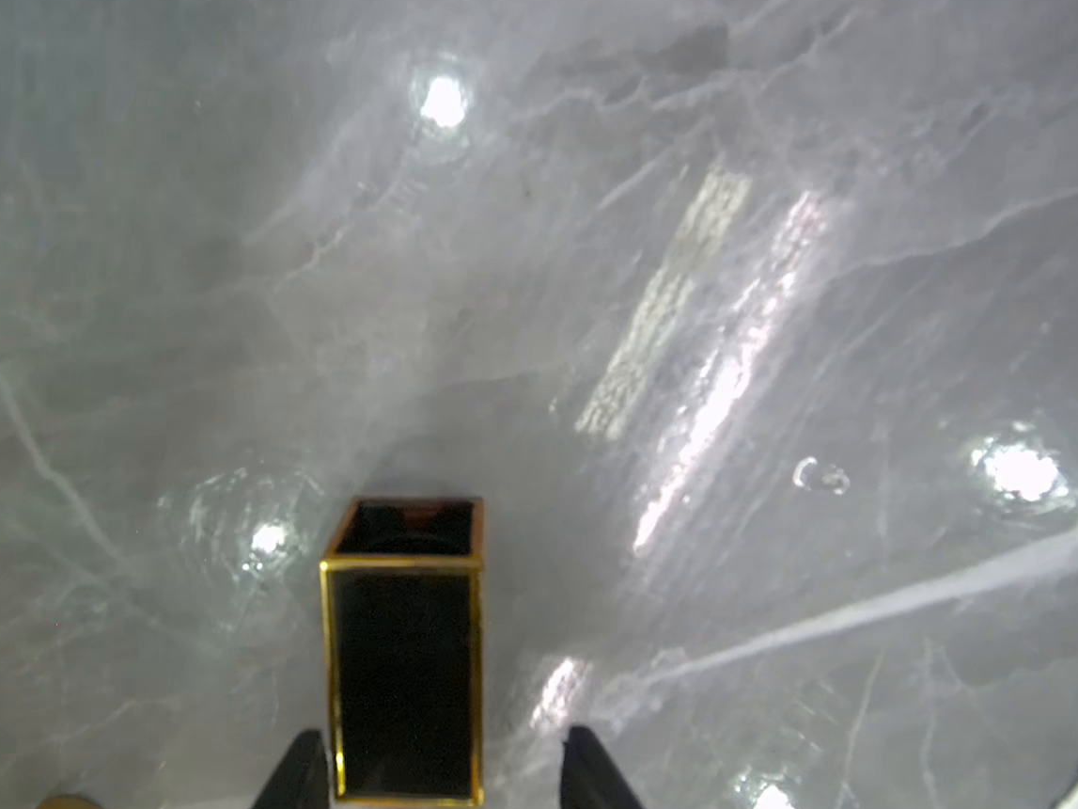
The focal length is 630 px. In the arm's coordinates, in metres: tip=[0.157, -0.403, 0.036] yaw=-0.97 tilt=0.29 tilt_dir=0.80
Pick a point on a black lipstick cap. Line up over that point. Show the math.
Black lipstick cap: at (403, 683)
Going straight down, the gripper lands at: (448, 760)
Offset right in the picture ≈ -0.006 m
Offset up in the picture ≈ 0.014 m
Picture right, in the arm's axes = (cos(yaw), sin(yaw)) = (cos(-0.97), sin(-0.97)) = (0.565, -0.825)
Picture up, in the arm's axes = (-sin(yaw), cos(yaw)) = (0.825, 0.565)
Move = offset right × picture right + offset up × picture up = -0.006 × (0.565, -0.825) + 0.014 × (0.825, 0.565) = (0.008, 0.013) m
Goal = tip + move = (0.157, -0.403) + (0.008, 0.013) = (0.165, -0.390) m
Distance to move = √(0.008² + 0.013²) = 0.015 m
Lined up to begin with (within 0.02 m)? 0.015 < 0.02, so yes
